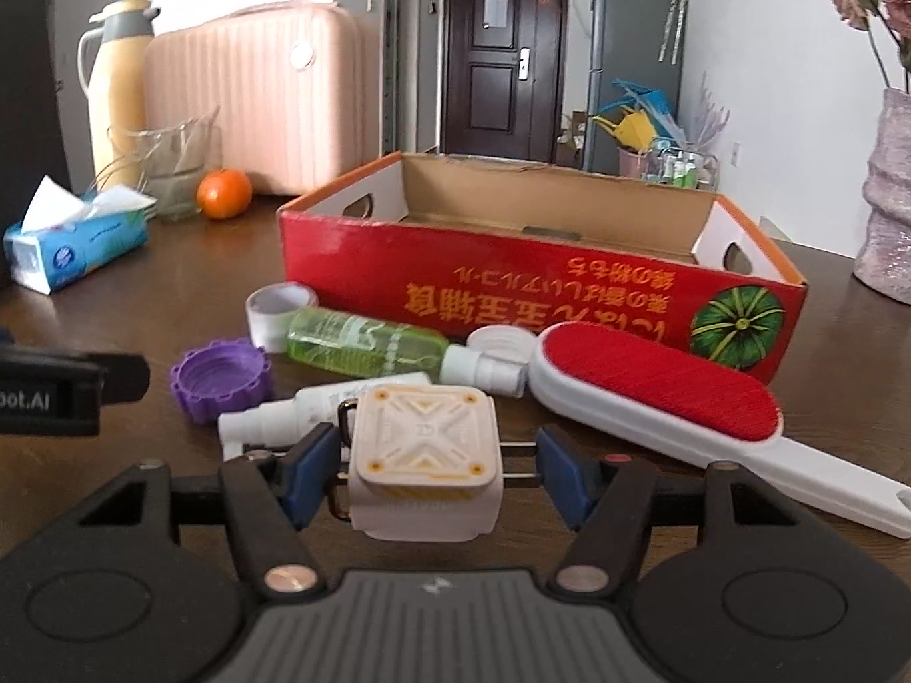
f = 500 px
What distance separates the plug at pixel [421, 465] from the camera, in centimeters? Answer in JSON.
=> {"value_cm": 11.9}
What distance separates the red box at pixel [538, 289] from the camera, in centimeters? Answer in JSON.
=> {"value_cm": 27.4}
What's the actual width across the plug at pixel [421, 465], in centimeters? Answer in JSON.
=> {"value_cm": 3.8}
